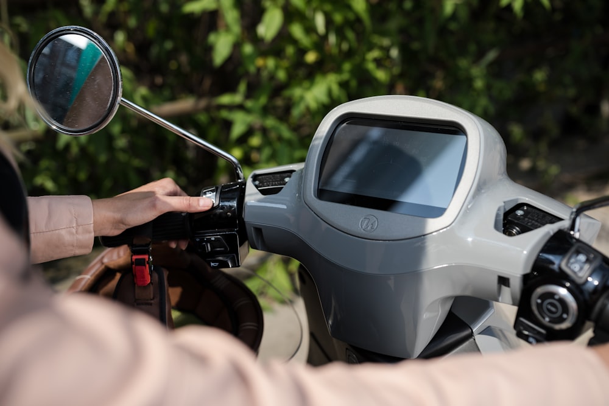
<question>In the real world, how wide is the gray body panel?</question>
<answer>Somewhere near 35.0 centimetres.</answer>
<question>Can I get the width of the mirror housing at (75, 81)?</question>
<answer>12.1 centimetres or so.</answer>
